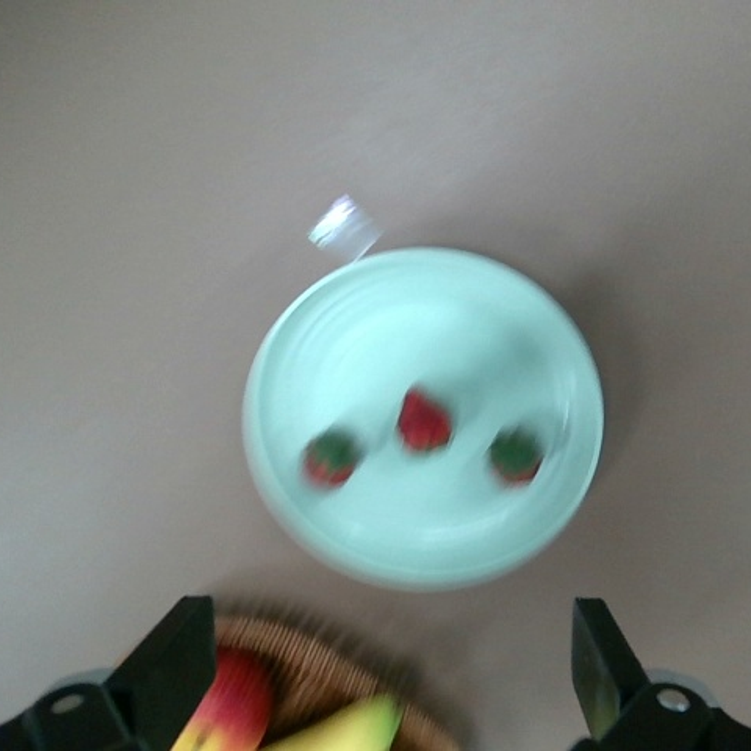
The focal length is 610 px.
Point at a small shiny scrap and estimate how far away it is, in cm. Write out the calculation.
Location: (341, 229)
Opposite edges: (329, 252), (364, 212)
Apparent span = √((364 − 329)² + (252 − 212)²) = 53 px
True span ≈ 2.9 cm
Depth = focal length × true span ÷ apparent span = 610 × 2.9 ÷ 53 = 33.4 cm
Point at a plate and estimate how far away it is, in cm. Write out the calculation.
Location: (431, 313)
Opposite edges: (261, 346), (585, 492)
Apparent span = √((585 − 261)² + (492 − 346)²) = 355 px
True span ≈ 19.9 cm
Depth = focal length × true span ÷ apparent span = 610 × 19.9 ÷ 355 = 34.2 cm
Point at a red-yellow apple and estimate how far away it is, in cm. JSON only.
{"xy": [235, 703], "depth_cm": 36.4}
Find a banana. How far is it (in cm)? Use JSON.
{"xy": [338, 729], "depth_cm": 38.2}
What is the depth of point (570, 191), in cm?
31.6
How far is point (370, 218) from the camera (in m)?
0.326
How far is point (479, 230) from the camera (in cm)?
32.5
